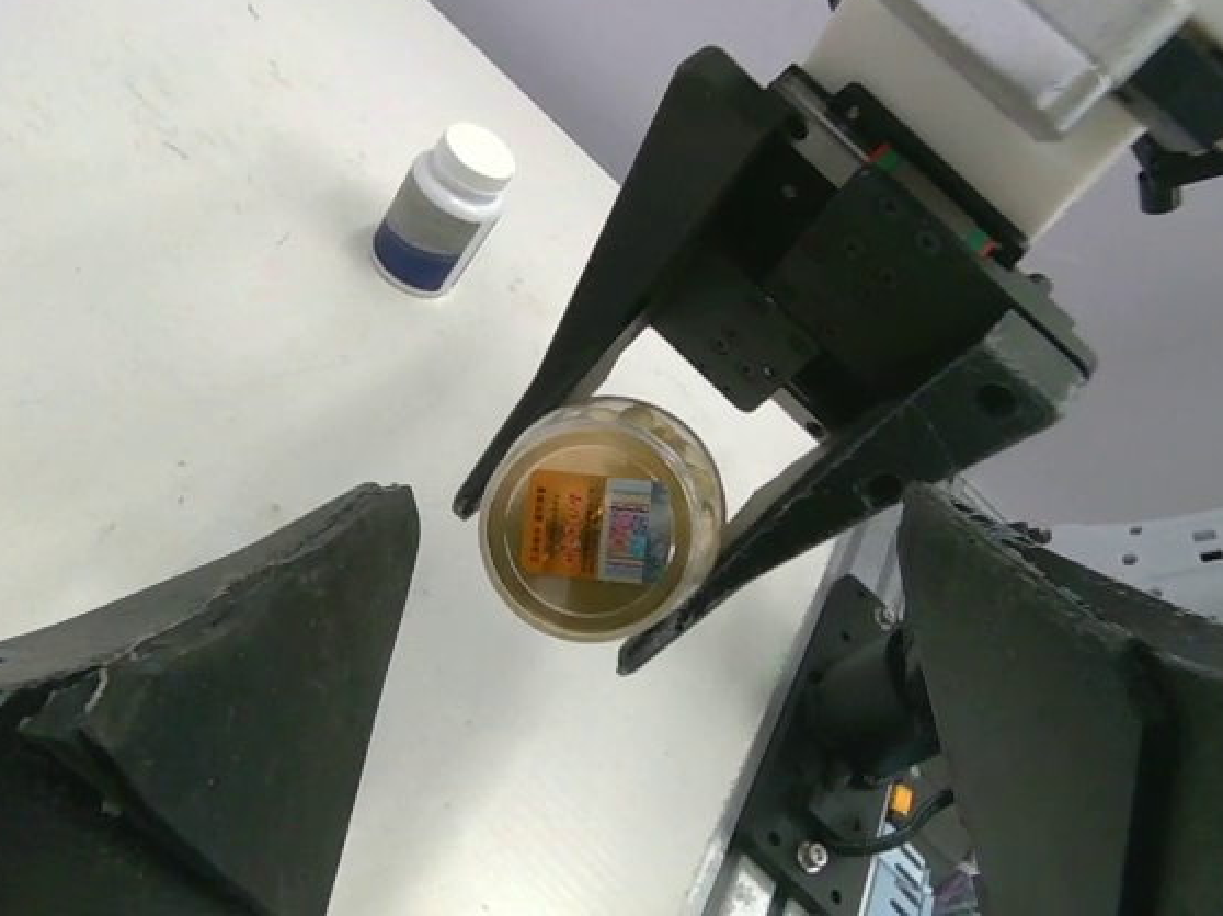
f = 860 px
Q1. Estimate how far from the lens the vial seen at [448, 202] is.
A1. 17 inches

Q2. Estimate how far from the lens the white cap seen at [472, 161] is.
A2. 16 inches

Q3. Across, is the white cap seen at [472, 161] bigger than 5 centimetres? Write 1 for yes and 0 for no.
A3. 0

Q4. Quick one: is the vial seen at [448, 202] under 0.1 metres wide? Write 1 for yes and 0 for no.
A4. 1

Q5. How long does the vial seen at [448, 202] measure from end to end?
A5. 4 inches

